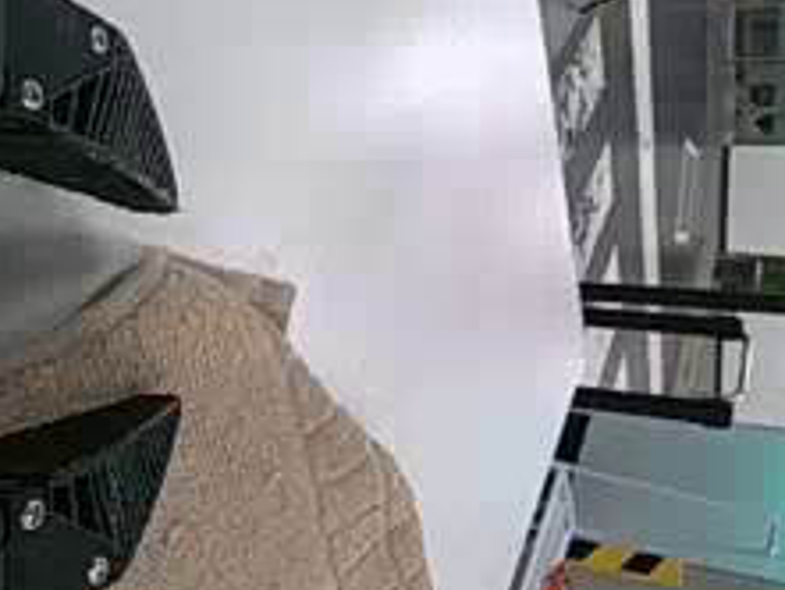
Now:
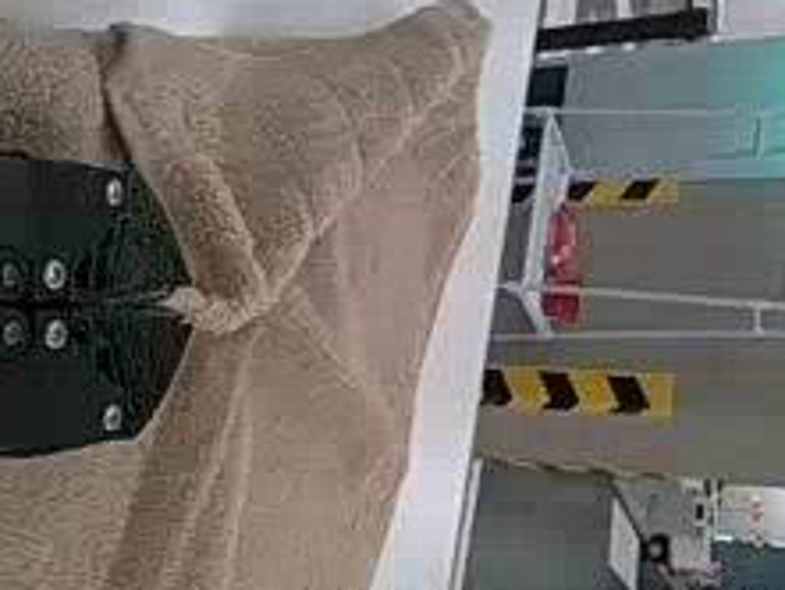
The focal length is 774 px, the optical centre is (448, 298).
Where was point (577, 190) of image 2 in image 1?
[578, 548]
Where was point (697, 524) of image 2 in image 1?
out of view
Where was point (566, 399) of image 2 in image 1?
out of view
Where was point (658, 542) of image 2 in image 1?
out of view
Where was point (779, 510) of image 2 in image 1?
out of view
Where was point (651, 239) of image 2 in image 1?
out of view
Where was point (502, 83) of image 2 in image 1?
[492, 555]
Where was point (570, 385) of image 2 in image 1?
out of view
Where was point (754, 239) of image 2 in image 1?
out of view
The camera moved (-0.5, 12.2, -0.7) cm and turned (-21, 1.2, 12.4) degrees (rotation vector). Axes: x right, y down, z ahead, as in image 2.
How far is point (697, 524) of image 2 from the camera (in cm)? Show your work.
Same point in image 1: out of view, so can't triangulate
Depth ≈ 839.0 cm
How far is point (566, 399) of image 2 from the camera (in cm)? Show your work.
Same point in image 1: out of view, so can't triangulate
Depth ≈ 212.5 cm
